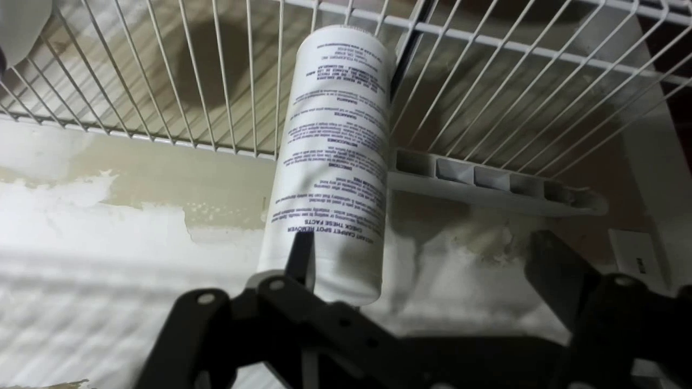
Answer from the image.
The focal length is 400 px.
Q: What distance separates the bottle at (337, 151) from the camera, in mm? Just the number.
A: 257
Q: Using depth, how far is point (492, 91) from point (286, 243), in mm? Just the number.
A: 254
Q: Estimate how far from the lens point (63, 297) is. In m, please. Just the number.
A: 0.433
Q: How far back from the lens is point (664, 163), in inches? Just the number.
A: 25.7
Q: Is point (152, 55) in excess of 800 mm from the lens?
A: no
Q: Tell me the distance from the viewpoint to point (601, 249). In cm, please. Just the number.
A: 57.0
